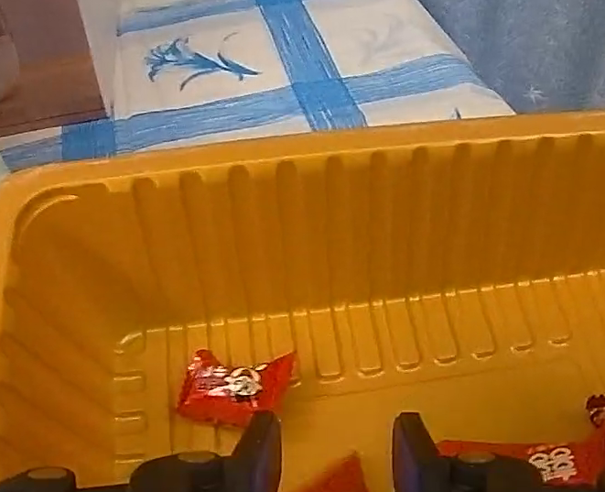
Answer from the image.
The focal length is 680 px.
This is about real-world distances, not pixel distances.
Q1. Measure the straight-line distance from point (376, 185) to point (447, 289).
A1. about 5.9 cm

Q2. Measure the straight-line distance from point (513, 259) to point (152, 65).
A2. about 22.8 cm

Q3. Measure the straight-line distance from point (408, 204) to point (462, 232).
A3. about 2.6 cm

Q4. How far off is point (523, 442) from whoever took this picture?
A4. about 22.2 cm

